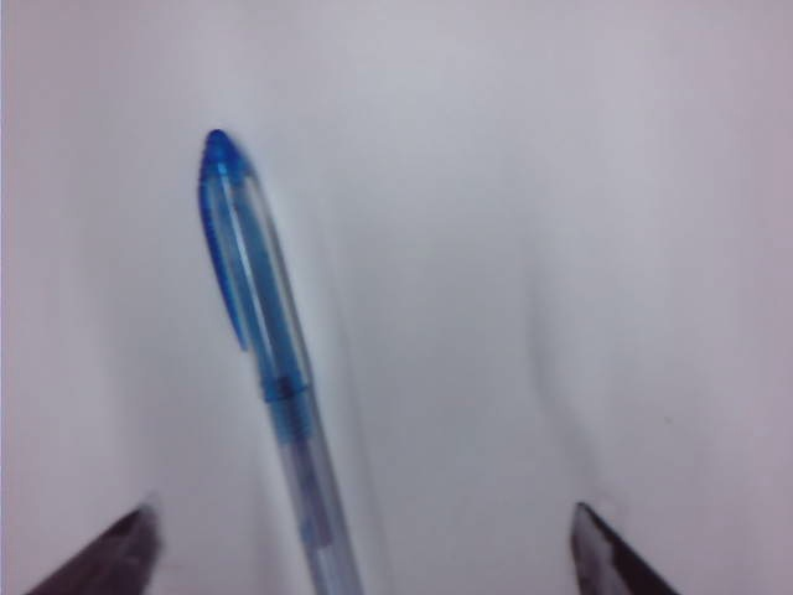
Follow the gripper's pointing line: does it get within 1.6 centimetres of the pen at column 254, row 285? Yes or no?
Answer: No.
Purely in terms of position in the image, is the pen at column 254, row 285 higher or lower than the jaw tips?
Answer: Higher.
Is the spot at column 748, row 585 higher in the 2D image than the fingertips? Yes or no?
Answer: No.
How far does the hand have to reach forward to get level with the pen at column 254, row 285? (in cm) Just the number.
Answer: 6.4
